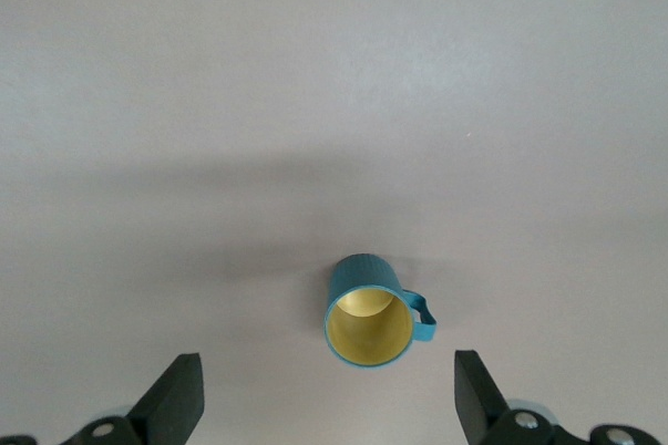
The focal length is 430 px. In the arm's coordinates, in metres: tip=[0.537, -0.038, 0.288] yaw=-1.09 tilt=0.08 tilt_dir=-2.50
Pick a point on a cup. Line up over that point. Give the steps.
Cup: at (367, 323)
Spot straight below the gripper: (340, 206)
Offset right in the image ~ 0.026 m
Offset up in the image ~ -0.124 m
Image right, in the arm's axes = (cos(yaw), sin(yaw)) = (cos(-1.09), sin(-1.09)) = (0.462, -0.887)
Image up, in the arm's axes = (-sin(yaw), cos(yaw)) = (0.887, 0.462)
Move = offset right * image right + offset up * image up = 0.026 * (0.462, -0.887) + (-0.124) * (0.887, 0.462) = (-0.098, -0.080) m
New position = tip + move = (0.537, -0.038) + (-0.098, -0.080) = (0.439, -0.118) m
Distance to move = sqrt((-0.098)**2 + (-0.080)**2) = 0.127 m
Lined up to begin with (within 0.02 m)? 0.127 >= 0.02, so no
